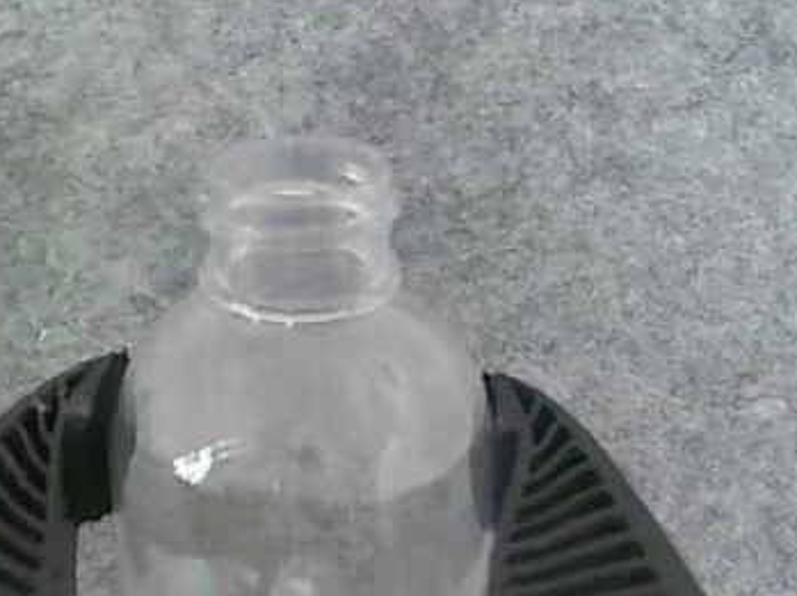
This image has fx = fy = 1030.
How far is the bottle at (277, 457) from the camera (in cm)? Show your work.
Actual span ≈ 4.4 cm
Opposite edges: (115, 457), (489, 457)
Apparent span = 489 - 115 = 374 px
Depth = focal length · actual span / apparent span = 1030 · 4.4 / 374 = 12.1 cm
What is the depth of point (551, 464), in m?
0.111
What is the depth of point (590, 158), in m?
0.284
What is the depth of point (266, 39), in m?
0.298
